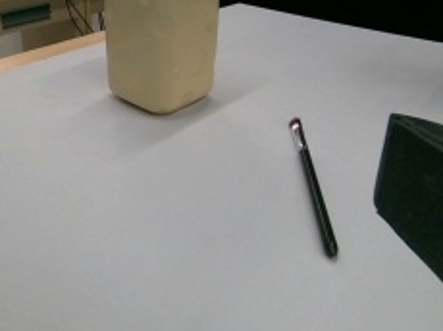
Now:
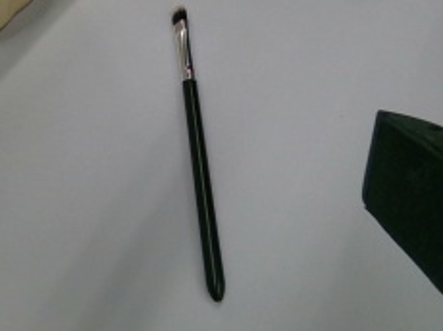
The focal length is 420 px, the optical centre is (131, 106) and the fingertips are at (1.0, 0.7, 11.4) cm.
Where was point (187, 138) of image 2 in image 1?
[304, 178]
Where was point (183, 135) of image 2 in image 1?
[301, 177]
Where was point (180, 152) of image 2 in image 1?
[298, 186]
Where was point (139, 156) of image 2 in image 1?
[268, 183]
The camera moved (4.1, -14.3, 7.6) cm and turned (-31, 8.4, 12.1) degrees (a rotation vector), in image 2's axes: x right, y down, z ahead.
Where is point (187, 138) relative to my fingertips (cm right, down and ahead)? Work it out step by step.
Same point in image 1: (304, 178)
Lens distortion: small
Without the rotation = (304, 178) rotated by (31, -8.4, -12.1) degrees = (232, -88)
Shift in y = -88 - 138 = -226 px
Pixels from centre = -88 - 106 = -194 px
Depth = (focal length * move down - pixels from centre * move ahead) / shift = (420 * (-14.3) - (-194) * 7.6) / (-226) = (-6006 - (-1474.4)) / (-226) = -4531.6 / (-226) = 20.1 cm
Right of the camera = (x - centre x) * depth / focal length = (187 - 131) * 20.1 / 420 = 2.7 cm
Down from the camera = (y - centre y) * depth / focal length = (138 - 106) * 20.1 / 420 = 1.5 cm
Offset = (right, down, depth) - fingertips = (2.7, 1.5, 20.1) - (1.0, 0.7, 11.4) = (1.7, 0.8, 8.7) cm
Would the fingertips close on that exact spot? no
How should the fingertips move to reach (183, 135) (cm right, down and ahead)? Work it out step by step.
Same point in image 1: (301, 177)
Lens distortion: small
Without the rotation = (301, 177) rotated by (31, -8.4, -12.1) degrees = (229, -88)
Shift in y = -88 - 135 = -223 px
Pixels from centre = -88 - 106 = -194 px
Depth = (focal length * move down - pixels from centre * move ahead) / shift = (420 * (-14.3) - (-194) * 7.6) / (-223) = (-6006 - (-1474.4)) / (-223) = -4531.6 / (-223) = 20.3 cm
Right of the camera = (x - centre x) * depth / focal length = (183 - 131) * 20.3 / 420 = 2.5 cm
Down from the camera = (y - centre y) * depth / focal length = (135 - 106) * 20.3 / 420 = 1.4 cm
Offset = (right, down, depth) - fingertips = (2.5, 1.4, 20.3) - (1.0, 0.7, 11.4) = (1.5, 0.7, 8.9) cm
Would the fingertips close on that exact spot? no
